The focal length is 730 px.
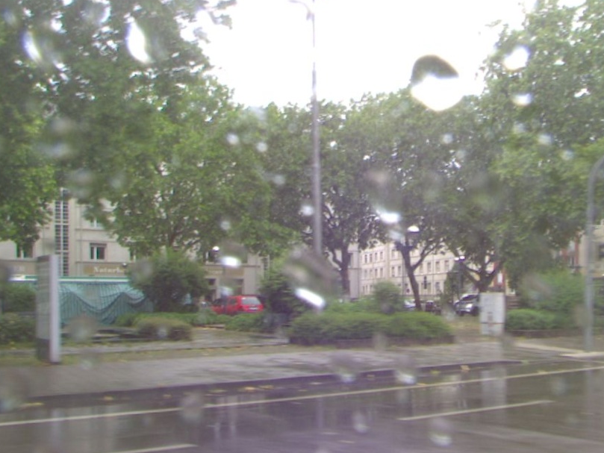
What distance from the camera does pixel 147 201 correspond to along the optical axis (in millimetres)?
53012

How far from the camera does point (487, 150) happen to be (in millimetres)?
55091

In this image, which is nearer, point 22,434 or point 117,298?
point 22,434

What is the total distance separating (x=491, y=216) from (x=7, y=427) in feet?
172

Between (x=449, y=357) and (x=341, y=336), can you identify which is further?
(x=341, y=336)

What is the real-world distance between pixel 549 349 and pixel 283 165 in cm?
4438

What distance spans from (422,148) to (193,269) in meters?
26.4

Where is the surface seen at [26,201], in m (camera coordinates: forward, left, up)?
(46.15, 16.79, 1.39)

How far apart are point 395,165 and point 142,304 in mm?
27777

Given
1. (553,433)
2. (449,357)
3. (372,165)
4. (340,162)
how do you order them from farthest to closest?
(372,165) → (340,162) → (449,357) → (553,433)

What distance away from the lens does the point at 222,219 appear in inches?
1906

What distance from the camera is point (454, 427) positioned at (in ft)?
29.3

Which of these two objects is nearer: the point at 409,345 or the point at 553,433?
the point at 553,433

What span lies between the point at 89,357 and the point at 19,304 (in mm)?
15794

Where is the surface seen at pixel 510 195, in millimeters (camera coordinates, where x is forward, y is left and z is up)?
(55112, -15784, 2275)

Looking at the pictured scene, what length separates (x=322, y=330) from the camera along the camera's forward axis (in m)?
22.1

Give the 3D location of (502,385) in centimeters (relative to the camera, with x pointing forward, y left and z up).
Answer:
(2594, -732, -555)

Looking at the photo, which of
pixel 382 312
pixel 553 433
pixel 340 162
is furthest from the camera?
pixel 340 162

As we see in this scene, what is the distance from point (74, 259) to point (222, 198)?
96.6 feet

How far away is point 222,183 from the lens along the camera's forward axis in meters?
47.3

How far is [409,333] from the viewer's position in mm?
22556

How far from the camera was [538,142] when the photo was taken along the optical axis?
151 feet

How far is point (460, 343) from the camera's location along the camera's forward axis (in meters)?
23.9
